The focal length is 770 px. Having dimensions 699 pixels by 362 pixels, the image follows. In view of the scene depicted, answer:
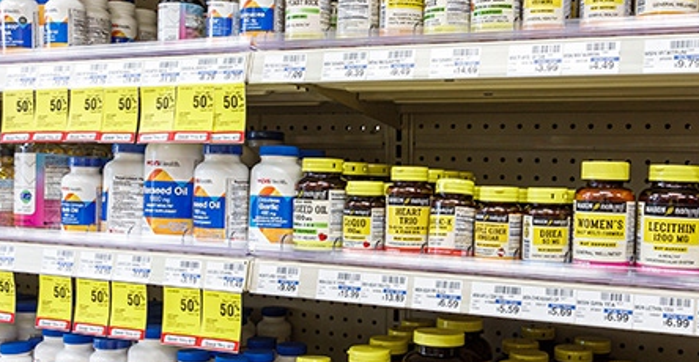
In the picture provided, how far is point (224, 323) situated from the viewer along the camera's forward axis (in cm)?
139

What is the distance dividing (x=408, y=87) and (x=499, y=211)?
339 mm

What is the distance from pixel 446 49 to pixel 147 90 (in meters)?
0.59

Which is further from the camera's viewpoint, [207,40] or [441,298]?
[207,40]

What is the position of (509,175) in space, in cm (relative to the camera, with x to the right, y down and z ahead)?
(35, -1, 167)

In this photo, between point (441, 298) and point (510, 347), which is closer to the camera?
point (441, 298)

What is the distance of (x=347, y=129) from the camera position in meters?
1.82

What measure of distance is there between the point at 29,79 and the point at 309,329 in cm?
84

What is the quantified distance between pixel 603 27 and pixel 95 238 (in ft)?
3.34

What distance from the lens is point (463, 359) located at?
1267 millimetres

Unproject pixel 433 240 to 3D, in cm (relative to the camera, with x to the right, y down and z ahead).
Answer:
(14, 10, 127)

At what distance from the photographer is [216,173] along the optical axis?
1.43 m

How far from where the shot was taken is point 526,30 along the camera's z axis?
45.7 inches

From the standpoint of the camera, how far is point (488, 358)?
142 centimetres

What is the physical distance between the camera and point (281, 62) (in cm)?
131

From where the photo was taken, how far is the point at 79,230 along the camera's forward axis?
160 cm

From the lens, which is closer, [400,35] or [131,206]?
[400,35]

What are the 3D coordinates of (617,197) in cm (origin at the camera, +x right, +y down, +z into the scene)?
(40, 2, 114)

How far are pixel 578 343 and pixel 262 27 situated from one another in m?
0.82

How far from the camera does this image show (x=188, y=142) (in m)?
1.48

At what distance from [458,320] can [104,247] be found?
682 mm
